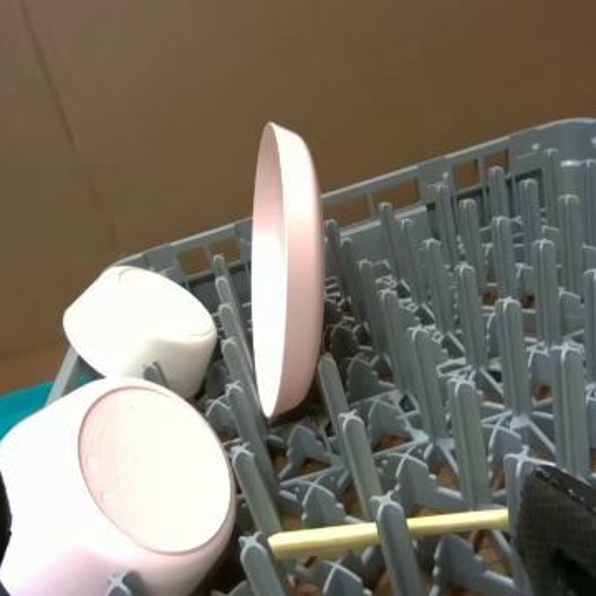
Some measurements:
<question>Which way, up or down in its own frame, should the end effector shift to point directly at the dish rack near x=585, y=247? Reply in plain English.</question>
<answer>In gripper coordinates, pointing straight at the dish rack near x=585, y=247 requires the gripper to move down.</answer>
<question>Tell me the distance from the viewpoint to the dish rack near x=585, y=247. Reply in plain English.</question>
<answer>The estimated depth of the dish rack from the camera is 43.2cm.</answer>
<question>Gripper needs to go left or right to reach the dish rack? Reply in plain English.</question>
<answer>To reach the dish rack, the hand has to go right.</answer>
